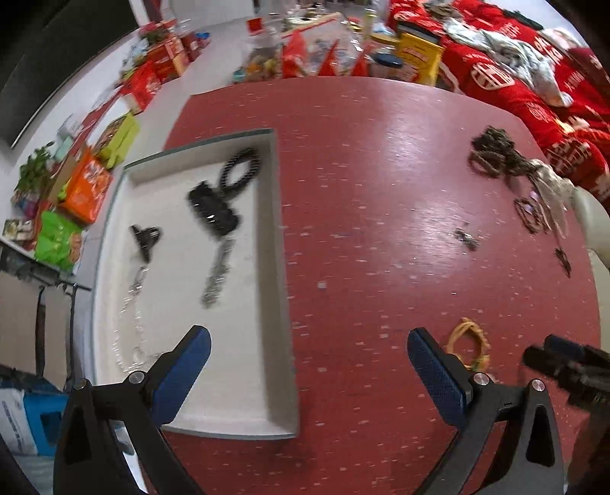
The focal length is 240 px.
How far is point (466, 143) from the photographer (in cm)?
26.8

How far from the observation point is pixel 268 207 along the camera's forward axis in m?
0.227

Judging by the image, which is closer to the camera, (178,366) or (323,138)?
(178,366)

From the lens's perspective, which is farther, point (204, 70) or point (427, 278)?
point (204, 70)

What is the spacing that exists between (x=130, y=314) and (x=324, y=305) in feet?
0.664

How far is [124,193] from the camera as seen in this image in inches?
8.95

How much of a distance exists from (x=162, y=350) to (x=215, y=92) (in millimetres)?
421

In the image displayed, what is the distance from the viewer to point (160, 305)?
196mm

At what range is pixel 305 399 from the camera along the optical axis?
6.73 inches

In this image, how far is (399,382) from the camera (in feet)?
0.562

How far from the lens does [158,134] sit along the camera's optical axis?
1.121 meters

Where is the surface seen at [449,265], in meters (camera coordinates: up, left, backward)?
(-0.005, -0.142, -0.205)

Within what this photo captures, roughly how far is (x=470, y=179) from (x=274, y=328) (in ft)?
0.976

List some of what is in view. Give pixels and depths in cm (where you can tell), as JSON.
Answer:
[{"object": "black bead bracelet", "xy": [241, 167]}, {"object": "black clip", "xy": [145, 237], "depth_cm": 19.9}, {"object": "white tray", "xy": [232, 374], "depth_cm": 17.6}]

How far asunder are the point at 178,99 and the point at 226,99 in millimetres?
1594

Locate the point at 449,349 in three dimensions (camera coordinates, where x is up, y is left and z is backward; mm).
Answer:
(-77, -124, -167)

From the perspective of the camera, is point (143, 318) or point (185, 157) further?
point (185, 157)

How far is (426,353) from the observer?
0.277 ft
